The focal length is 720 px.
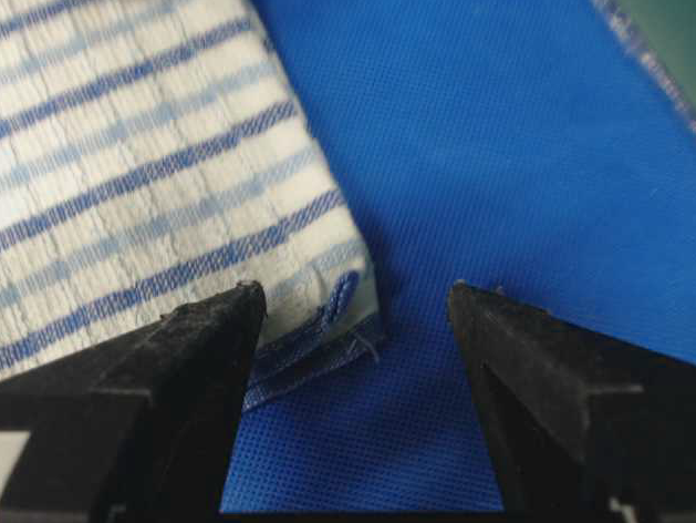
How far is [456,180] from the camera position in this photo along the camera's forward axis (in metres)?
0.192

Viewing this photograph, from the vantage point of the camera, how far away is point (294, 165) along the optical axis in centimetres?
17.6

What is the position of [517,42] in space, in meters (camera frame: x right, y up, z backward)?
(0.048, 0.061, -0.203)

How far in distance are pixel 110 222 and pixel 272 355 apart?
50mm

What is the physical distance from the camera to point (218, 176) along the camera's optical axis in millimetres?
174

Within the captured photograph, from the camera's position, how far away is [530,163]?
194mm

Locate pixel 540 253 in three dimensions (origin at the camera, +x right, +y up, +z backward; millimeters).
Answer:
(50, 2, -187)

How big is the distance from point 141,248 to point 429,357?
0.242 feet

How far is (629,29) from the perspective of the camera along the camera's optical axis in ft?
0.665

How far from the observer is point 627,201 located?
7.53 inches

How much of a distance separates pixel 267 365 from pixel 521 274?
0.069 m

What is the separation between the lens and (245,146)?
17.6 centimetres

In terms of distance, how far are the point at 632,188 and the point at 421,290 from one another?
0.211ft

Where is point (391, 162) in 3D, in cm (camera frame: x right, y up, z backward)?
(1.1, 2.6, -19.2)

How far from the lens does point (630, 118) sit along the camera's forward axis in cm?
19.7

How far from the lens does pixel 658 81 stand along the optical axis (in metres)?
0.199

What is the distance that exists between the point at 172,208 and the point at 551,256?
9.7 centimetres

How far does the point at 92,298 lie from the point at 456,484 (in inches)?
3.74
